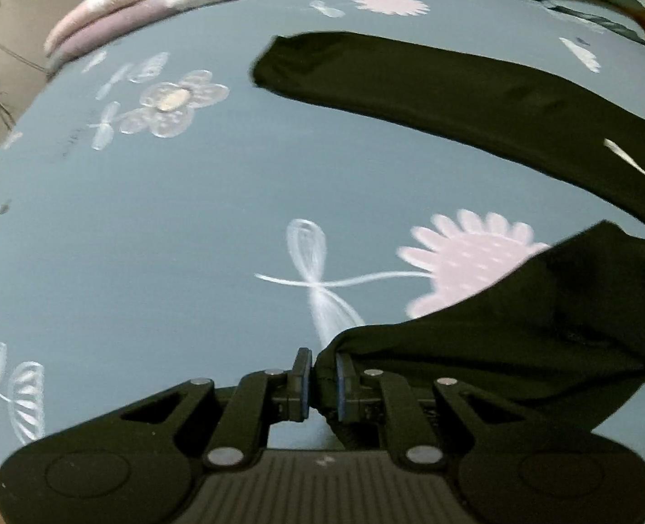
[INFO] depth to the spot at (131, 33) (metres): 0.727
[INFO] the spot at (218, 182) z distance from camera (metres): 0.334
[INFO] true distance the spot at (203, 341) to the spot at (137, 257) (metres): 0.124
